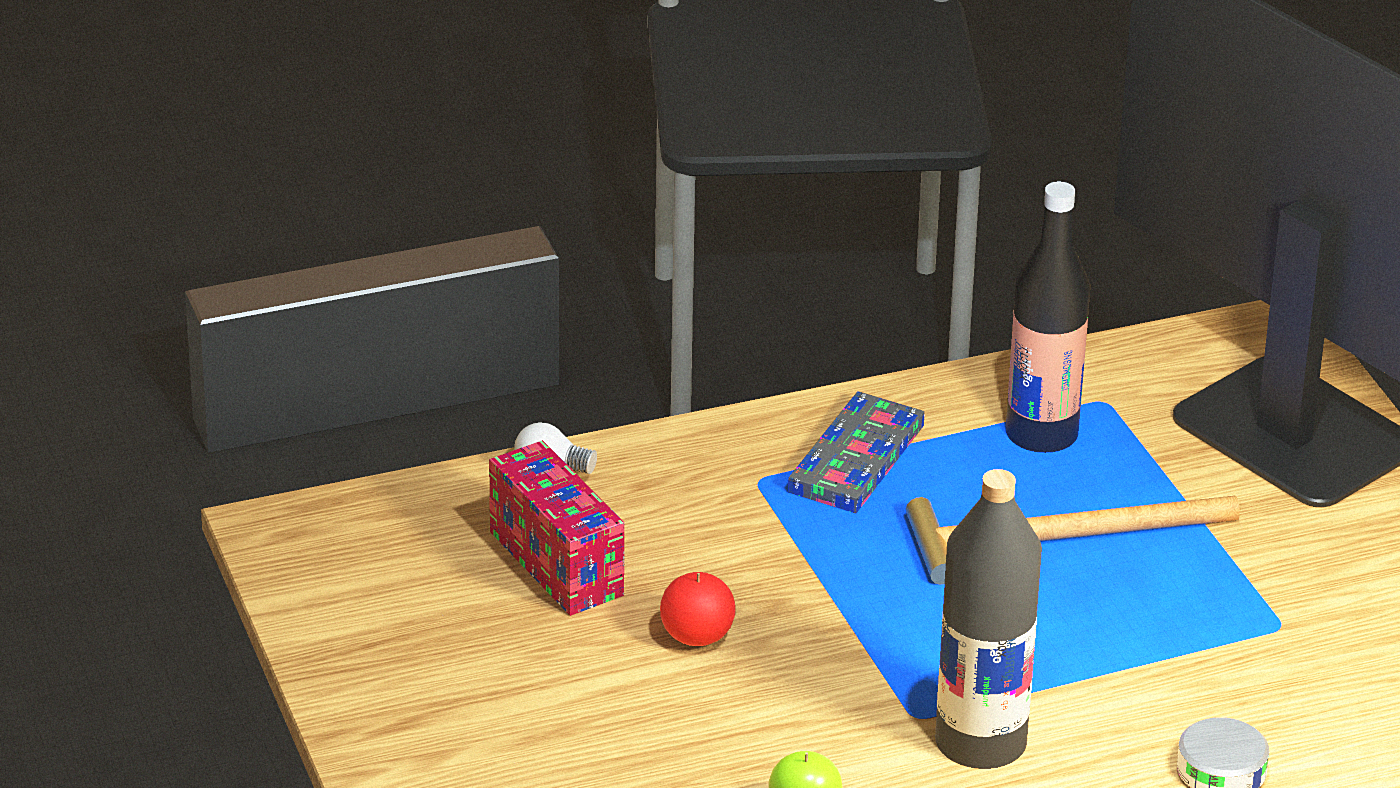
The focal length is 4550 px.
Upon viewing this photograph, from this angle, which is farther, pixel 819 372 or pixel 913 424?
pixel 819 372

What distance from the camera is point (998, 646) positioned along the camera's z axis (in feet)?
13.825

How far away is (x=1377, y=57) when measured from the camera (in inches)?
279.22

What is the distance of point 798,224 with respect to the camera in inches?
263.38

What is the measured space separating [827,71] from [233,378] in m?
0.906

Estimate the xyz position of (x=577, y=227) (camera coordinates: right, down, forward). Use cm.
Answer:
(-18.0, -24.4, 667.4)

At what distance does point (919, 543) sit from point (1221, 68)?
0.571m

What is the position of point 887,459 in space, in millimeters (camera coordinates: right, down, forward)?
(192, 67, 4659)

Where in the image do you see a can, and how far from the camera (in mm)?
(1222, 754), 4271 mm

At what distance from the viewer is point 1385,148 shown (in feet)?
14.644

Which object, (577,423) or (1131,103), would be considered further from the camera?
(577,423)

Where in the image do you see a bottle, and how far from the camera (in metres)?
(1049, 334), 4.617 metres

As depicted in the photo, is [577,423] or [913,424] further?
[577,423]

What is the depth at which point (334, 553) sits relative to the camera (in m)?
4.552

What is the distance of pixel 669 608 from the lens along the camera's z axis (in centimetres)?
441.1

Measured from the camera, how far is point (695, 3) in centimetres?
630.6

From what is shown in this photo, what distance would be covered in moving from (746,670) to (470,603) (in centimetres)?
28.9

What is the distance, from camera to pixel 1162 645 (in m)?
4.454

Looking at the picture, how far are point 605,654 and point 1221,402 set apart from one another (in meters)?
0.762
